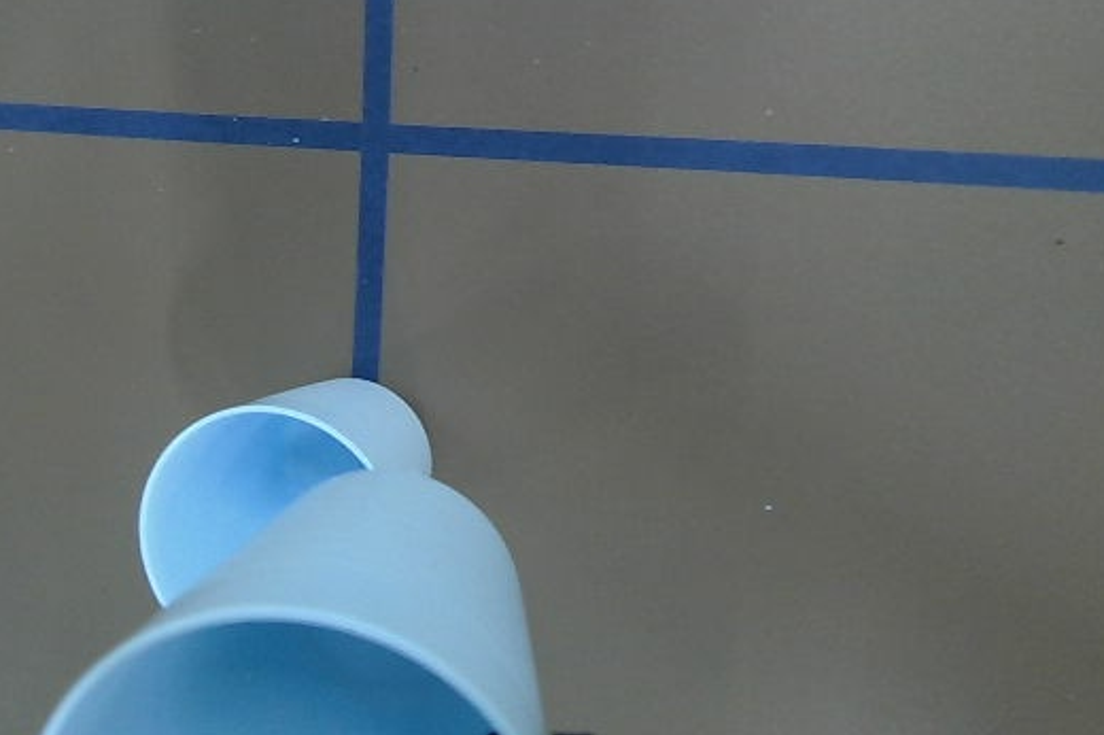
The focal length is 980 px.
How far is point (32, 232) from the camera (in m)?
0.365
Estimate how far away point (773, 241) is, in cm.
31.3
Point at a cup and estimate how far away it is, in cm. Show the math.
Pixel: (249, 459)
Edge pixels: (139, 534), (402, 401)
Size in pixels = sqrt((402 - 139)^2 + (534 - 401)^2) = 295 px
Real size: about 9.4 cm
Depth = focal length * real size / size in pixels = 980 * 9.4 / 295 = 31.2 cm
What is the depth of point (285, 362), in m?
0.349
